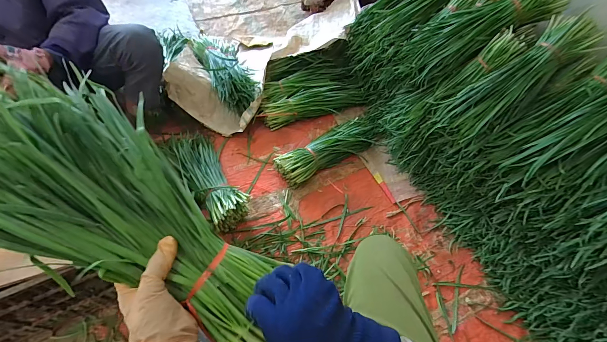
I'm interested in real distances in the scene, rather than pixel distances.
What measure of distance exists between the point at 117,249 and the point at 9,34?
95.2 cm

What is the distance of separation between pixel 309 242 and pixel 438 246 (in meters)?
0.40

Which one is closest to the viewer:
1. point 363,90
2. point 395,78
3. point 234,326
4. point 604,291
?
point 234,326

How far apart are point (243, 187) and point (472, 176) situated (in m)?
0.74

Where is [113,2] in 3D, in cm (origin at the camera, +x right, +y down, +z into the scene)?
(-122.0, -108.0, 189.4)

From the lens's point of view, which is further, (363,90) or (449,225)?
(363,90)

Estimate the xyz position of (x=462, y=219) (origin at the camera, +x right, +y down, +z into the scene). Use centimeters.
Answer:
(50.9, 15.6, 94.4)

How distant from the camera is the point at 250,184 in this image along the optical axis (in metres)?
1.05

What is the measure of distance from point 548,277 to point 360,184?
57.1 cm

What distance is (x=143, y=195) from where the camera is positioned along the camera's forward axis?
320mm

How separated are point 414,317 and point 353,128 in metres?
0.78

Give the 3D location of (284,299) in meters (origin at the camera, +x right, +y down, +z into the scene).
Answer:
(-0.018, 0.120, 0.277)

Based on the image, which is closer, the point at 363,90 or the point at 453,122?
the point at 453,122

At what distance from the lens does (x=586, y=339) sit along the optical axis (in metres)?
0.72

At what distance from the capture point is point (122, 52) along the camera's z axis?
81.5 cm

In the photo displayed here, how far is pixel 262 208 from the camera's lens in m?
1.00

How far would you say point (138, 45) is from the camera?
2.646 feet

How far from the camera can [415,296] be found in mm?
499

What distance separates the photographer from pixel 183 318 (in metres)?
0.30

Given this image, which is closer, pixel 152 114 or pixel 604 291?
pixel 604 291

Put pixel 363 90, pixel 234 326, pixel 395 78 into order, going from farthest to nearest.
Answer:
pixel 363 90 > pixel 395 78 > pixel 234 326

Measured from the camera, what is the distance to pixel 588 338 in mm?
720

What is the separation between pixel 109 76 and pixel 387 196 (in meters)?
0.97
